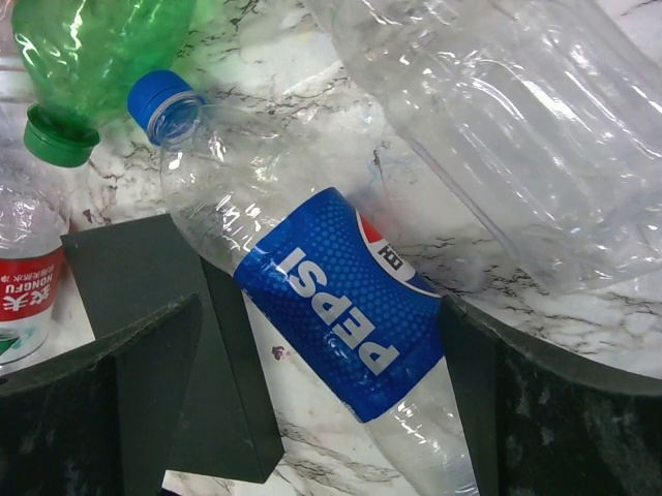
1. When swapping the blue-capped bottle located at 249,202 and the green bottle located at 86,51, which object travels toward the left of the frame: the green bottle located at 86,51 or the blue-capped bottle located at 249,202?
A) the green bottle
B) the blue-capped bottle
B) the blue-capped bottle
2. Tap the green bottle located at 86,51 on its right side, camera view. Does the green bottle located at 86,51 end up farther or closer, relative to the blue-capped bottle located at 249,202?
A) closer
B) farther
B) farther
